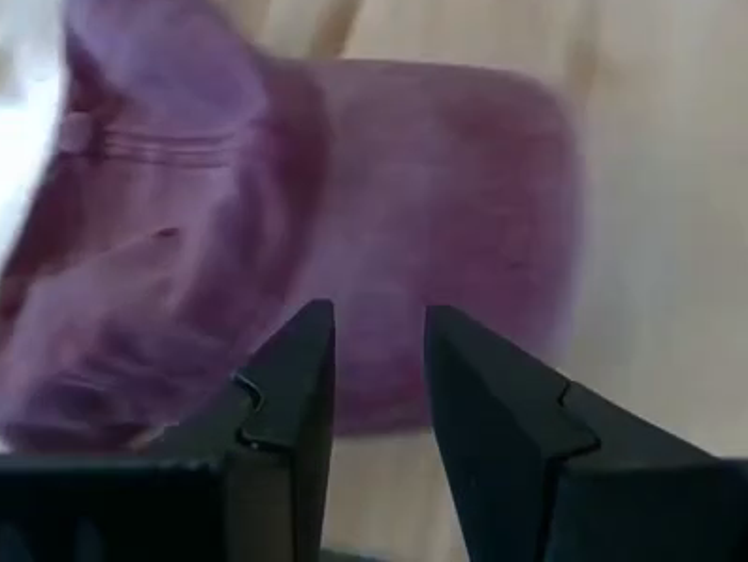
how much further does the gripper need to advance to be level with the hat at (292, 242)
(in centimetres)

8.8 centimetres

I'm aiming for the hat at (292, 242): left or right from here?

Left

